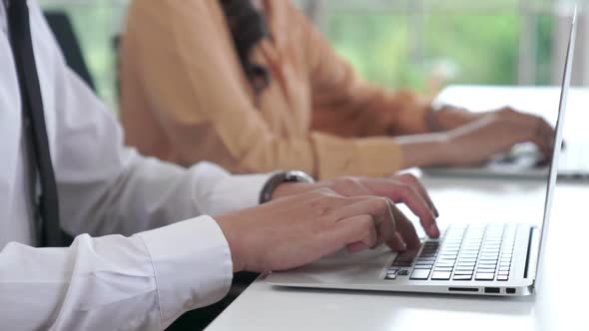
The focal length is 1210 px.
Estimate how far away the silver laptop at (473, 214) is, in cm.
107.1
